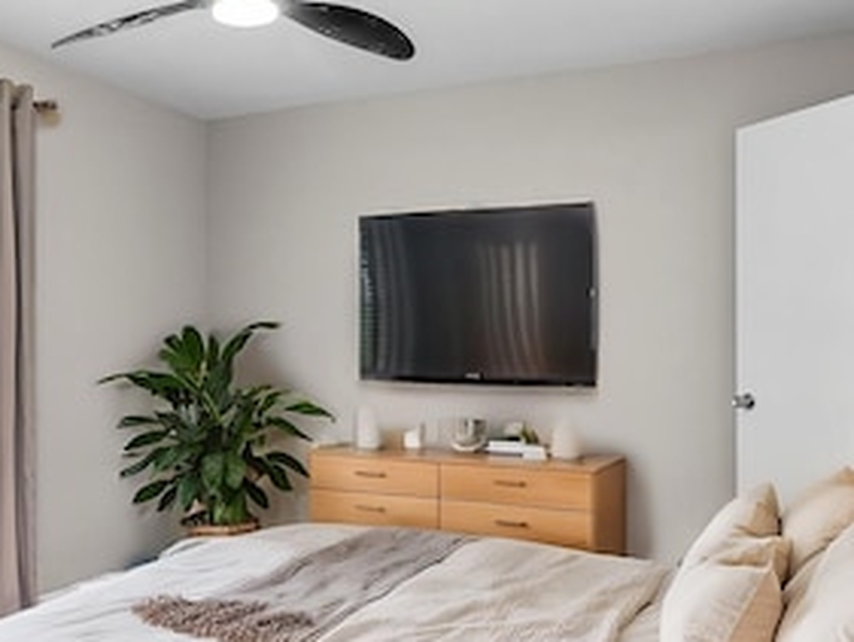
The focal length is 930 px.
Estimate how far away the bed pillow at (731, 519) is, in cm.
229.5
